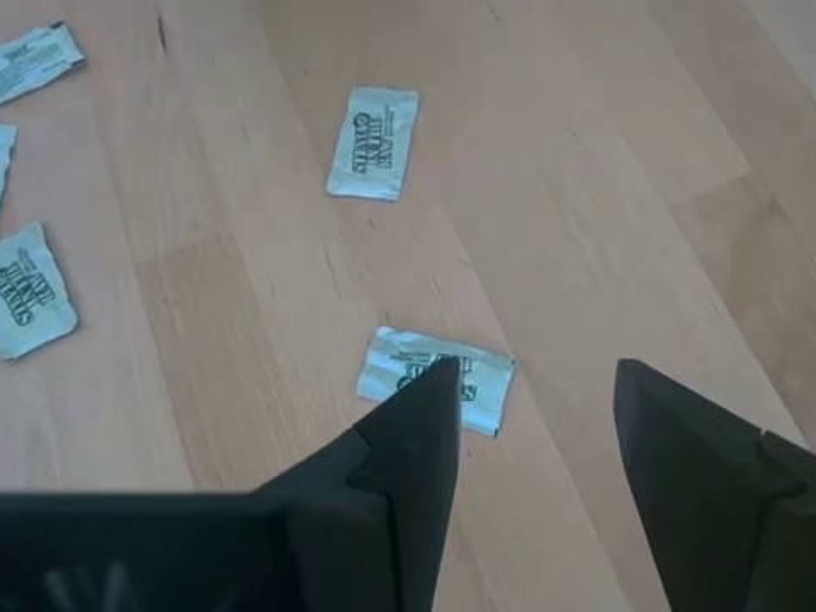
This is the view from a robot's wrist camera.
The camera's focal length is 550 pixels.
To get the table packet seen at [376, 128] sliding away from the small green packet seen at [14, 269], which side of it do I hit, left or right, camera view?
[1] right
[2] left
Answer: [2] left
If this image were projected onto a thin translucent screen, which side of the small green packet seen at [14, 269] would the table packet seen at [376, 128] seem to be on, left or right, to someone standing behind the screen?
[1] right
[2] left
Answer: [2] left
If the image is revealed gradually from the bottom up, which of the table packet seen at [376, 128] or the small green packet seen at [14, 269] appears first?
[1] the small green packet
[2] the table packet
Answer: [1] the small green packet
